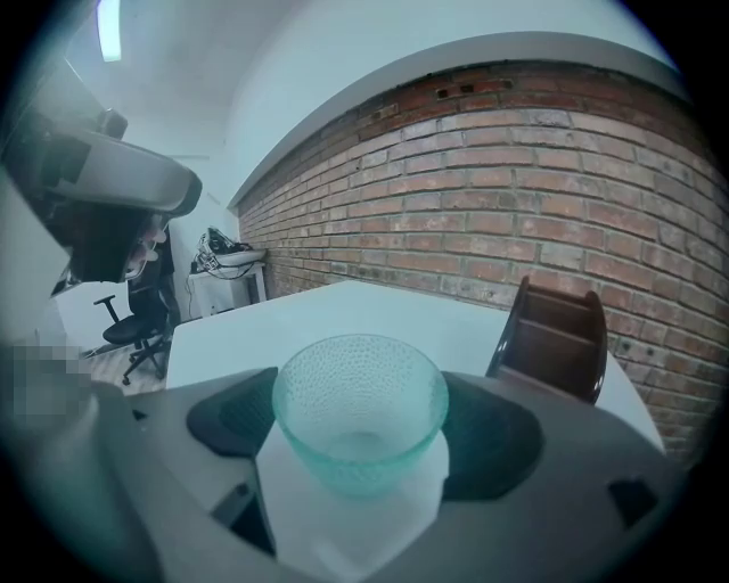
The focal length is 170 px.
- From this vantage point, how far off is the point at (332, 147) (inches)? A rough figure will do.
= 24
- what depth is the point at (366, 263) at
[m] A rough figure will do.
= 0.64
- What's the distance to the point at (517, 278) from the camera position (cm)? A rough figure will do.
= 33
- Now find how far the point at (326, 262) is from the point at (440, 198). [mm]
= 546
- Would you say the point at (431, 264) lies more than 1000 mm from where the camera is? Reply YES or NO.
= NO
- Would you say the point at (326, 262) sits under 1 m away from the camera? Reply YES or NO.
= YES
